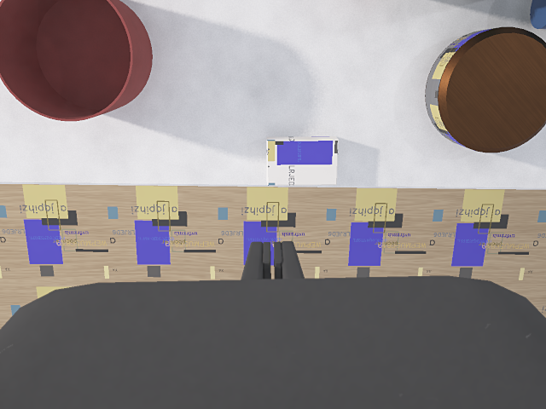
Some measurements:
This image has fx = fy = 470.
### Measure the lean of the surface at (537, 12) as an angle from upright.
0°.

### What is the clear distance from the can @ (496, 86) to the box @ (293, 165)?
0.071 metres.

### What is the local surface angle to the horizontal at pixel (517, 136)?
0°.

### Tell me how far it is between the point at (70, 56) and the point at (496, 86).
0.298 metres.

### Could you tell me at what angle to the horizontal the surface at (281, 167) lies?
0°.

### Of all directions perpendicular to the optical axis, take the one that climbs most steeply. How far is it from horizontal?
17°.

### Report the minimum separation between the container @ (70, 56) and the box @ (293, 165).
0.096 metres.

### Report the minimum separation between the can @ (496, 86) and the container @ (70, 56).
0.201 metres.

